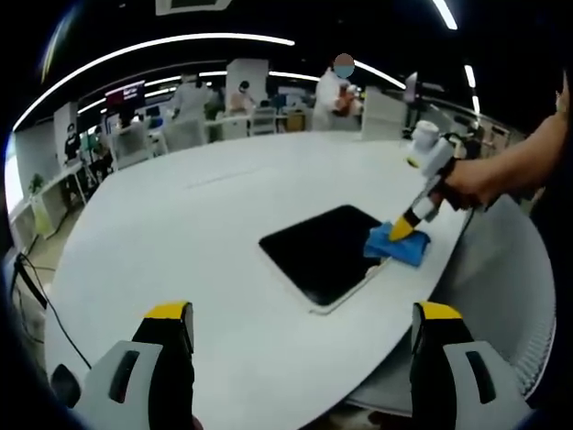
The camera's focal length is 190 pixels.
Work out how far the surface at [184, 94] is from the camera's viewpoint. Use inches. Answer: The camera is 71.7 inches from the surface at [184, 94].
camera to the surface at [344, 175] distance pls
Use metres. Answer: Approximately 0.595 metres.
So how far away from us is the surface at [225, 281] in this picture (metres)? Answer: The camera is 0.251 metres from the surface at [225, 281].
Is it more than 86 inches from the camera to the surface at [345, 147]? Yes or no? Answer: No
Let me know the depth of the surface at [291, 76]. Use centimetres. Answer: Around 495.2 centimetres.
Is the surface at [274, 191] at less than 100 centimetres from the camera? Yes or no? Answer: Yes
